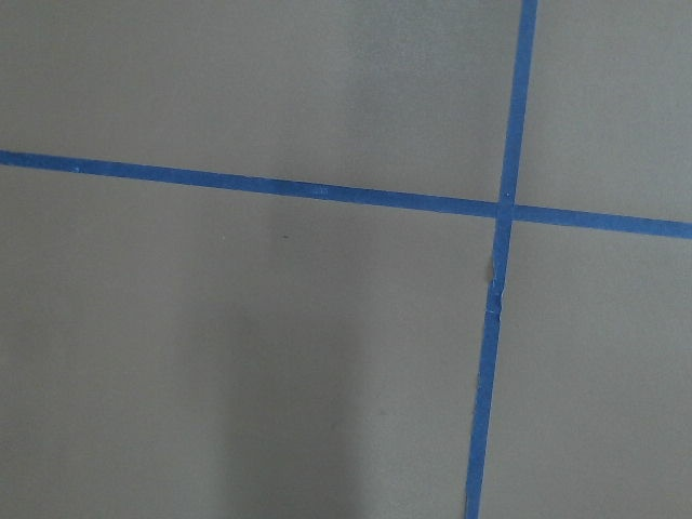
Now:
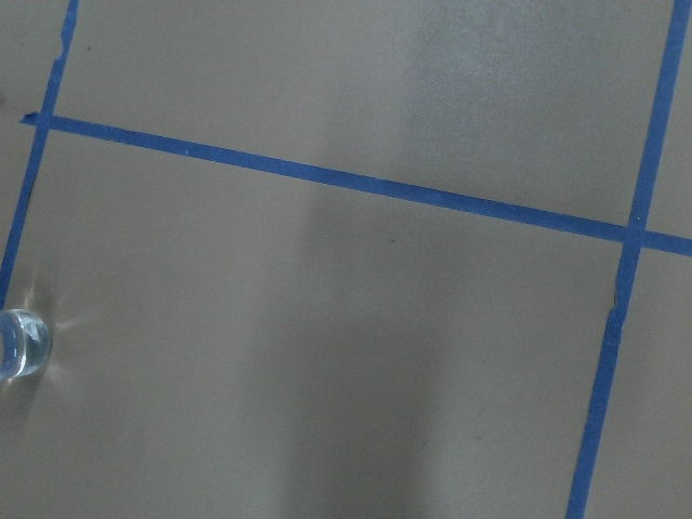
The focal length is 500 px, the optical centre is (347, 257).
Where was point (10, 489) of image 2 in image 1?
out of view
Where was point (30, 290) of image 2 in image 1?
out of view
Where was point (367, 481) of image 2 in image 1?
[284, 467]
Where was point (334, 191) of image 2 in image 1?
[226, 194]
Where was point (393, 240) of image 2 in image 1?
[286, 236]
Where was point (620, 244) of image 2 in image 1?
[493, 220]
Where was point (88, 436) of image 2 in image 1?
[7, 459]
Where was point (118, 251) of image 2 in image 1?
[17, 273]
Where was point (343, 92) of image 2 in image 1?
[225, 97]
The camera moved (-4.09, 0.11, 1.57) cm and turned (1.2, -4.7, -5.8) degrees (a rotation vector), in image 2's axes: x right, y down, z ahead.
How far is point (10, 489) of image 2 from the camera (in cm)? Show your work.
Same point in image 1: out of view, so can't triangulate
Estimated depth ≈ 34.5 cm
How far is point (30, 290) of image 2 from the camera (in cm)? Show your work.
Same point in image 1: out of view, so can't triangulate
Estimated depth ≈ 35.2 cm
